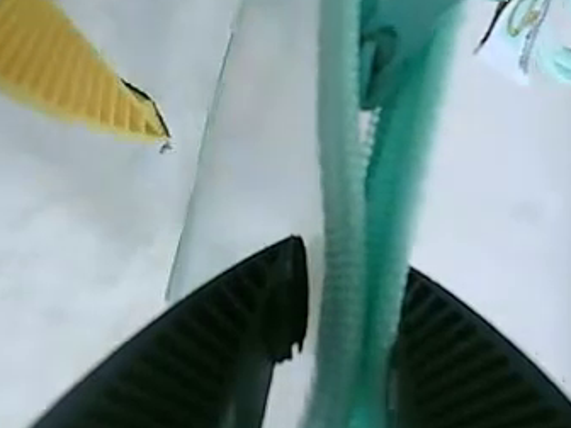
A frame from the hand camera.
distance camera to the surface at (451, 138): 41.2 cm
camera depth of the surface at (0, 60): 14.8 cm
the surface at (62, 313) observed depth: 32.3 cm
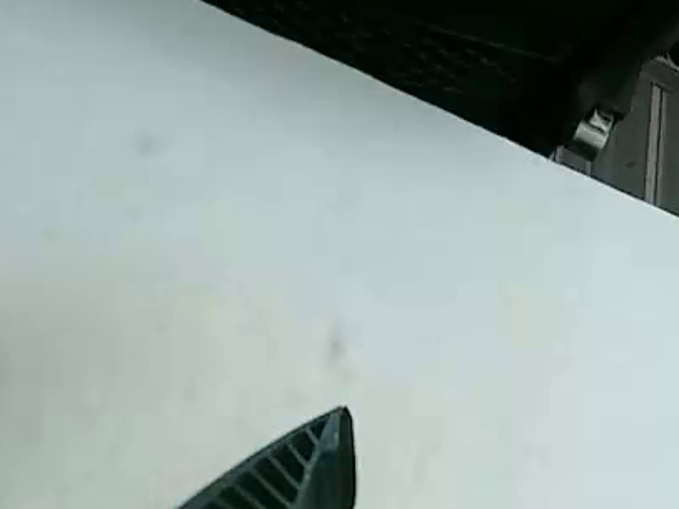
distance camera to the surface at (606, 431): 34.0 cm
camera depth of the surface at (264, 433): 30.2 cm
the surface at (60, 162) observed depth: 34.5 cm
